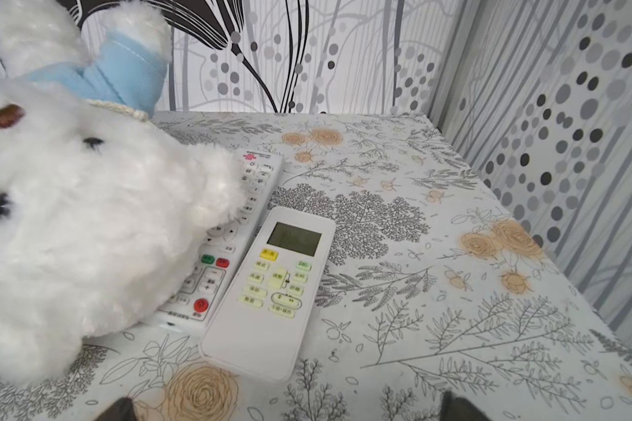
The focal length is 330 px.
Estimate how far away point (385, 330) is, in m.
0.217
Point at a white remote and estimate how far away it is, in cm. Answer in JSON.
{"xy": [251, 342], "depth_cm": 18.4}
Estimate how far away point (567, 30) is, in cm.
31.7
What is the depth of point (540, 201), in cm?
34.9
